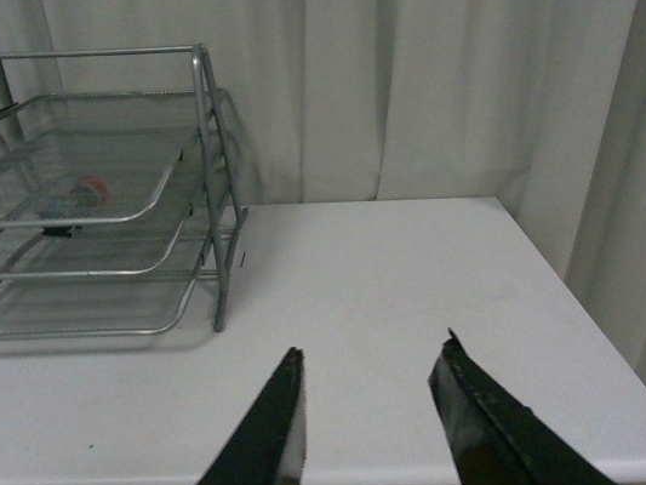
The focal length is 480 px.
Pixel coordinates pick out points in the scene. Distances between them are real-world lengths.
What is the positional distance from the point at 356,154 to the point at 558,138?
0.279 m

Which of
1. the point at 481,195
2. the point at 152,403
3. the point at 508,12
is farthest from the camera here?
the point at 481,195

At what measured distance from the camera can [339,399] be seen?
1.402 feet

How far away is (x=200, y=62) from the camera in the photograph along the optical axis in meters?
0.448

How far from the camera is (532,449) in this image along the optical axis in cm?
6.9

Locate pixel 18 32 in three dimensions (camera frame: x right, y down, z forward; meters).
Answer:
(-0.383, -0.265, 0.593)

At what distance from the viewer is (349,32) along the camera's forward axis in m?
0.620

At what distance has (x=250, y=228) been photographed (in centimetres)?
69.5

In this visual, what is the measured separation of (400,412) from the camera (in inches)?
16.28

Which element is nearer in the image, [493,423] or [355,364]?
[493,423]

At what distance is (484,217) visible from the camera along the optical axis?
0.714 m

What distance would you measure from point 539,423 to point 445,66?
24.95 inches

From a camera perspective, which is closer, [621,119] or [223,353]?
[223,353]

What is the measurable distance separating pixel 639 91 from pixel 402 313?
457 millimetres

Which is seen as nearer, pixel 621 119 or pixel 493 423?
pixel 493 423

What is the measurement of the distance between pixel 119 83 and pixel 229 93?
145 mm

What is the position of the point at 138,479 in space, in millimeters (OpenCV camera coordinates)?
(-141, 181, 361)

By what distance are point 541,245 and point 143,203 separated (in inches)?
22.41

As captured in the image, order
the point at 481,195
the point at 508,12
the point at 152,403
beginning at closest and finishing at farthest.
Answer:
the point at 152,403 < the point at 508,12 < the point at 481,195

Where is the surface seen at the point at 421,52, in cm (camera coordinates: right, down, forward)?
(12.7, -24.7, 63.1)

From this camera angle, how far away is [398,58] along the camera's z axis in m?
0.632

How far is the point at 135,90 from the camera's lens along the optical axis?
2.092ft

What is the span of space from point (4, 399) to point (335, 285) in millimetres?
351
